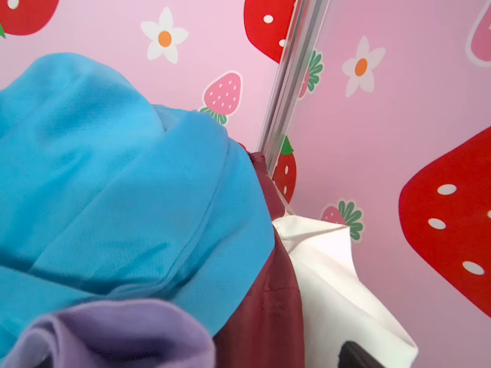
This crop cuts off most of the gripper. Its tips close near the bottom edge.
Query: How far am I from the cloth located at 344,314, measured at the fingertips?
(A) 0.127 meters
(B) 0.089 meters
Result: (B) 0.089 meters
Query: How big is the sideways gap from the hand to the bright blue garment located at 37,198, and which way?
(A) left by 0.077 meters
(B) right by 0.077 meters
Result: (A) left by 0.077 meters
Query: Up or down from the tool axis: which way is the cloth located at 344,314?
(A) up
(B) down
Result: (B) down
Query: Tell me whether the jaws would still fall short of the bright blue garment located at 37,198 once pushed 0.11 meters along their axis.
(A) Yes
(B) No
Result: (B) No
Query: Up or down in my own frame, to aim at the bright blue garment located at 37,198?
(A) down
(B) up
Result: (B) up
